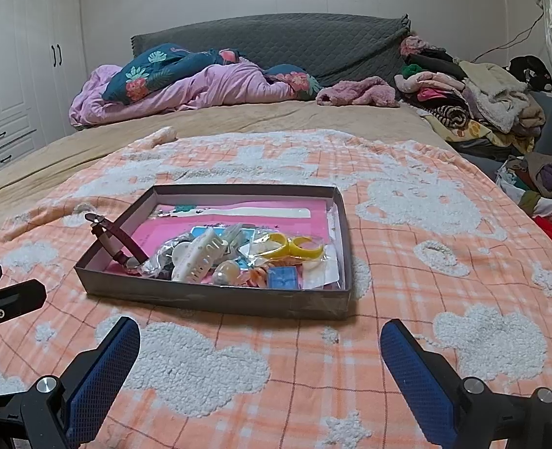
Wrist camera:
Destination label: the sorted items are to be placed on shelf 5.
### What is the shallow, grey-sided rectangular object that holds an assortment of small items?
An open tray or box lid

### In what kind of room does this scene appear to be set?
The scene appears to be set in a bedroom.

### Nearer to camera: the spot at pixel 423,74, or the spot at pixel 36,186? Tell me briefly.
It's the spot at pixel 36,186.

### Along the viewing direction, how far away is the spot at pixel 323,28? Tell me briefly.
Close to 1.77 m.

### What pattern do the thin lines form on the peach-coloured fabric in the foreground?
A checked grid pattern

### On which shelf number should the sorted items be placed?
The sorted items should be placed on shelf 5.

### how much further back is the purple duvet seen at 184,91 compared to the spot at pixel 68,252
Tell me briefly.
Close to 1.09 m.

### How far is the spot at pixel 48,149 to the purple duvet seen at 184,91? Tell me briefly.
Straight line: 0.79 m.

